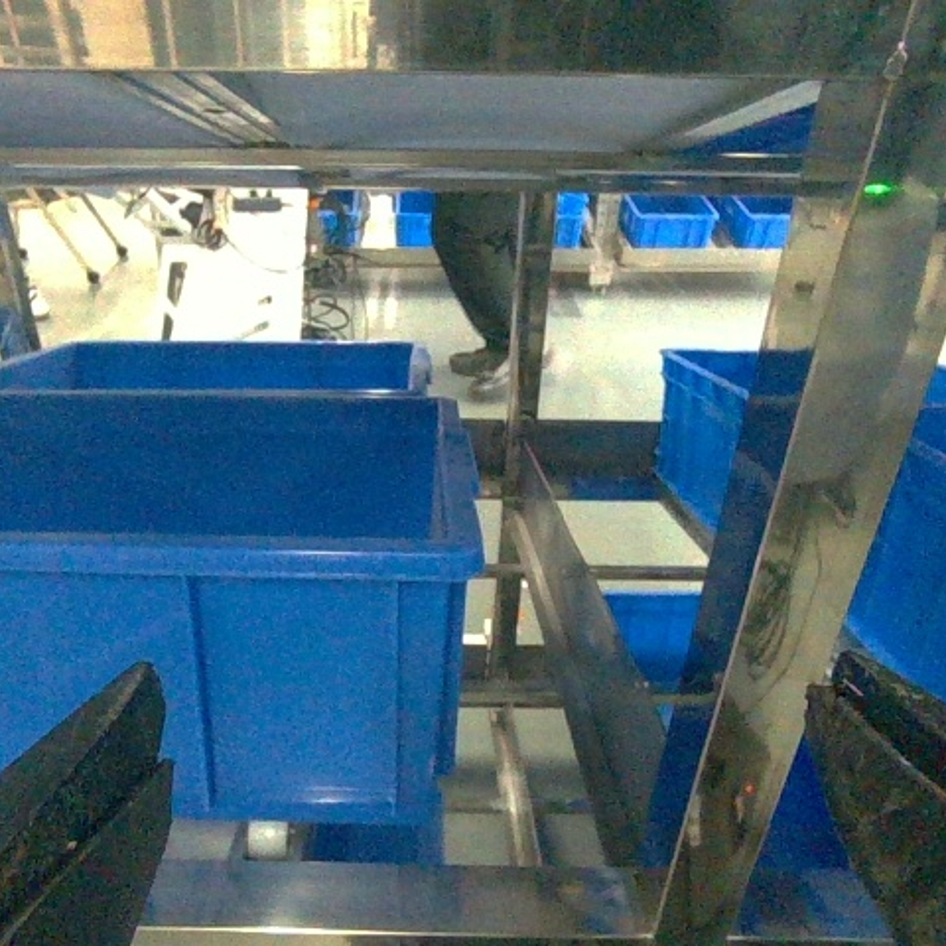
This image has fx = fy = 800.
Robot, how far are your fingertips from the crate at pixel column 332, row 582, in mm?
284 millimeters.
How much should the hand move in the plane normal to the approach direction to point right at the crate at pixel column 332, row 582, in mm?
Left: 53 millimeters, down: 159 millimeters.
